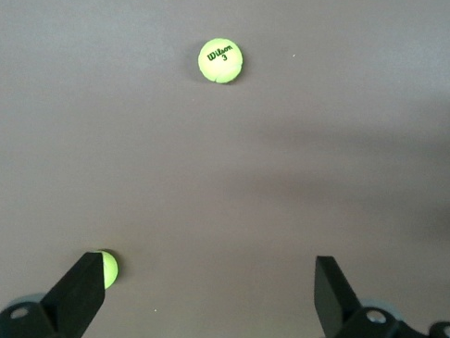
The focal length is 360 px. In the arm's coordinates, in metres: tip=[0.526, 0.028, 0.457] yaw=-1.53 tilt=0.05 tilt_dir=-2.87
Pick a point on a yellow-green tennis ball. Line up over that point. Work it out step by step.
Yellow-green tennis ball: pixel (221, 61)
Going straight down, the gripper lands at: (224, 140)
Error right in the image ≈ 0.001 m
Error up in the image ≈ 0.130 m
Image right, in the arm's axes = (cos(yaw), sin(yaw)) = (cos(-1.53), sin(-1.53)) = (0.041, -0.999)
Image up, in the arm's axes = (-sin(yaw), cos(yaw)) = (0.999, 0.041)
Move = error right × image right + error up × image up = 0.001 × (0.041, -0.999) + 0.130 × (0.999, 0.041) = (0.130, 0.004) m
New position = tip + move = (0.526, 0.028) + (0.130, 0.004) = (0.656, 0.032) m
Distance to move = √(0.130² + 0.004²) = 0.130 m
Lined up before the move (within 0.02 m)? 0.130 ≥ 0.02, so no
